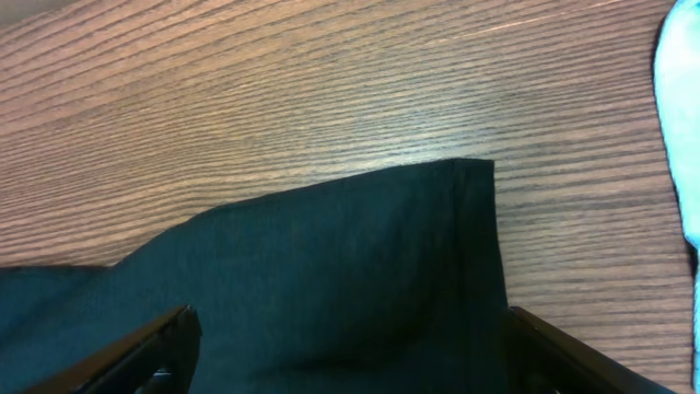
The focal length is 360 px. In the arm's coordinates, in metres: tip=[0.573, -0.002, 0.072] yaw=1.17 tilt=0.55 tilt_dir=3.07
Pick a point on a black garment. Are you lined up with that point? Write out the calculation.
Black garment: at (336, 274)
Where the gripper would land: (376, 286)
Offset right in the image ≈ -0.019 m
Offset up in the image ≈ 0.004 m
Image right, in the arm's axes = (cos(yaw), sin(yaw)) = (cos(1.17), sin(1.17)) = (0.390, 0.921)
Image up, in the arm's axes = (-sin(yaw), cos(yaw)) = (-0.921, 0.390)
Move = offset right × image right + offset up × image up = -0.019 × (0.390, 0.921) + 0.004 × (-0.921, 0.390) = (-0.011, -0.016) m
Goal = tip + move = (0.573, -0.002) + (-0.011, -0.016) = (0.562, -0.018) m
Distance to move = √((-0.011)² + (-0.016)²) = 0.019 m
Lined up (within 0.02 m)? 0.019 < 0.02, so yes
